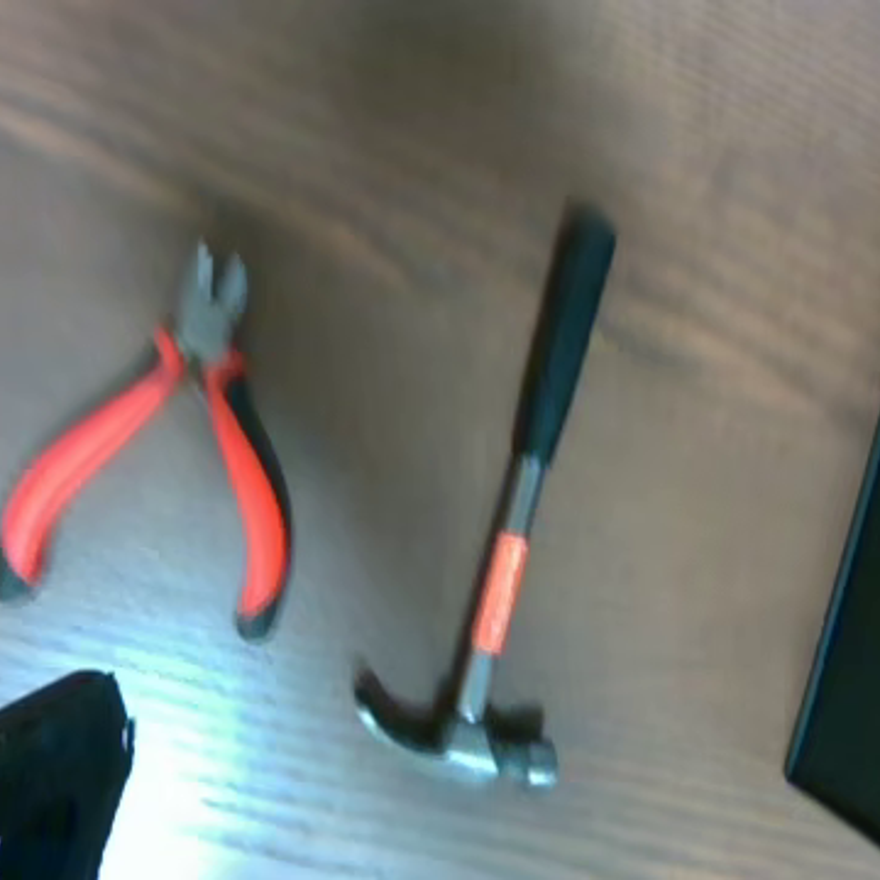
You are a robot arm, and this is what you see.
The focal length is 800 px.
Say the depth of the black handle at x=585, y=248.
25.6 centimeters

To point directly at the black handle, which way does the arm need to shift in the wrist camera view, upward or downward?
up

Report fingertip-to-hammer range.
15.8 centimeters

